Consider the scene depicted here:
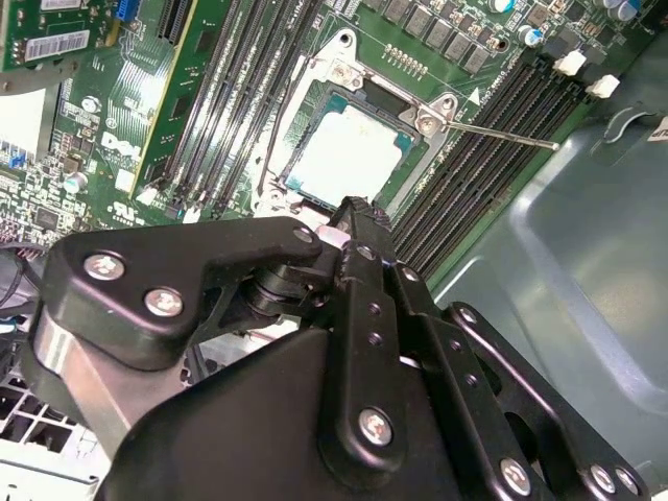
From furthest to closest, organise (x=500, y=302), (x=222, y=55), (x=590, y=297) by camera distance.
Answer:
(x=500, y=302), (x=222, y=55), (x=590, y=297)

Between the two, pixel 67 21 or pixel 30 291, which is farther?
pixel 30 291

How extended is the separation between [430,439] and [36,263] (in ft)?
0.915

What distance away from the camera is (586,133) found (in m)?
0.201

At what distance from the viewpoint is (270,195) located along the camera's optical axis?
21.6 cm

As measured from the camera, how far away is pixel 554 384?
0.158 metres

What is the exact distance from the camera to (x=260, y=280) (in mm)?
105

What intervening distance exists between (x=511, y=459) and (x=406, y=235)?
0.174m

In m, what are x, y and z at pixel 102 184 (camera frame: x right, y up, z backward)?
(-0.123, 0.034, -0.220)

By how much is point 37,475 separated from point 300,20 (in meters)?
0.279

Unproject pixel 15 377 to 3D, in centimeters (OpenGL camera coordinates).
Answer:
(-19.3, -7.8, -24.9)

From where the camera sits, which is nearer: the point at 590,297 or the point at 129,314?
the point at 129,314

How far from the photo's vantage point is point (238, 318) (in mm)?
103

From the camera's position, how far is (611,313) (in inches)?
5.98

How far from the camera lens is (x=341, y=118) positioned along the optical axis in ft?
0.633

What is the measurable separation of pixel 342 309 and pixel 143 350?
0.041 metres

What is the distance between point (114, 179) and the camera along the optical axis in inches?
8.60

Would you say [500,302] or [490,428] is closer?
[490,428]

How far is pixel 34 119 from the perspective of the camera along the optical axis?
194 mm

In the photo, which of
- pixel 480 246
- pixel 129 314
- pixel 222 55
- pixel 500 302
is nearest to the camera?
pixel 129 314

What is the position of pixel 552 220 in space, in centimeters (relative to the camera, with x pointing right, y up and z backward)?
(10.7, 1.3, -19.9)

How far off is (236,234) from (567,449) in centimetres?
8.5

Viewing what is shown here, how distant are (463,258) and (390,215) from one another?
2.08 inches
